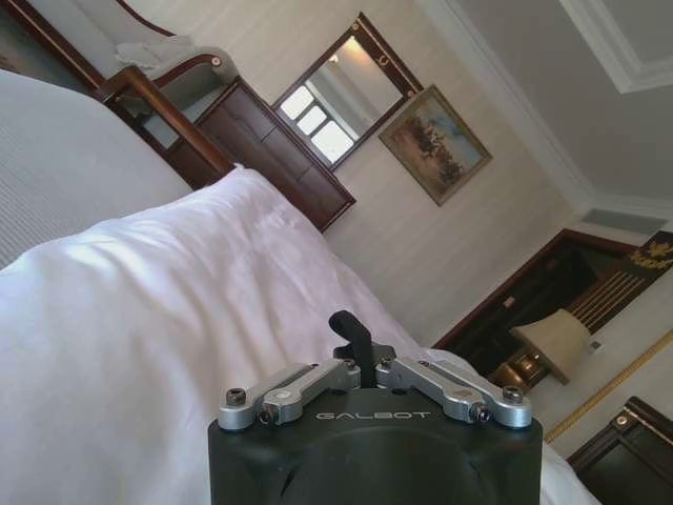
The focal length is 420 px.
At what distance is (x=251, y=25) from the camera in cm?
308.9

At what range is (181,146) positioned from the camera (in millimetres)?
2794

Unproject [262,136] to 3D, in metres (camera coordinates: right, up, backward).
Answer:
(-0.528, 0.841, -2.834)

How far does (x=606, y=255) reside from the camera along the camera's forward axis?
320.6 centimetres

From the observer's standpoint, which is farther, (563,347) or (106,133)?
(563,347)

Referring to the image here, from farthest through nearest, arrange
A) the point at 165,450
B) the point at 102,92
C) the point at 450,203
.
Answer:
the point at 450,203 > the point at 102,92 > the point at 165,450

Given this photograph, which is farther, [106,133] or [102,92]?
[102,92]

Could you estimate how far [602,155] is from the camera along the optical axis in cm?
317.4

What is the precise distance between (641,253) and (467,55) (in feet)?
6.464

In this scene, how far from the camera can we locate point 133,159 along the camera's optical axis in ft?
3.514

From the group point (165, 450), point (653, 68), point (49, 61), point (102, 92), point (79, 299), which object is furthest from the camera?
point (49, 61)

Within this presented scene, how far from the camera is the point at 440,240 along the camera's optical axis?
3636mm

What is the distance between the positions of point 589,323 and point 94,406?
10.178ft

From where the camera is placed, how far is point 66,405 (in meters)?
0.151

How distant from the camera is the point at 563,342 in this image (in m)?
2.385

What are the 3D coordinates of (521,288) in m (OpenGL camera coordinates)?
(1.616, -0.265, -3.680)

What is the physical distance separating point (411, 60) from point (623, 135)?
161.8 centimetres

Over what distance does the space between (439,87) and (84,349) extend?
11.788 feet

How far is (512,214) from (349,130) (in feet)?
5.303

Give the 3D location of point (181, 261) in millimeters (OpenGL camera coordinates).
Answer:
(-130, -2, -342)

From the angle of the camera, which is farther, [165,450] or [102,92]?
[102,92]

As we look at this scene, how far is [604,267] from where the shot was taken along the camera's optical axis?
3439 millimetres

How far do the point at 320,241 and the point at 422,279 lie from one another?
255.2 cm
